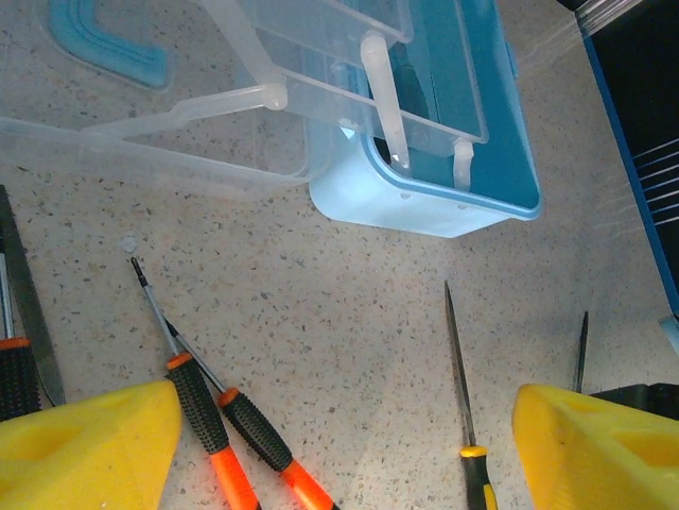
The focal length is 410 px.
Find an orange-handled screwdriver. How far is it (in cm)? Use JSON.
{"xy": [244, 414], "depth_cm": 19.3}
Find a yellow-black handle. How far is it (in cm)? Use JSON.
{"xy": [480, 489], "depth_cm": 25.9}
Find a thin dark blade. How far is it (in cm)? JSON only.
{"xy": [17, 265], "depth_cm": 16.8}
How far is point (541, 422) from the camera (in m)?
0.08
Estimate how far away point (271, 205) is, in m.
0.25
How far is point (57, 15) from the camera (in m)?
0.20
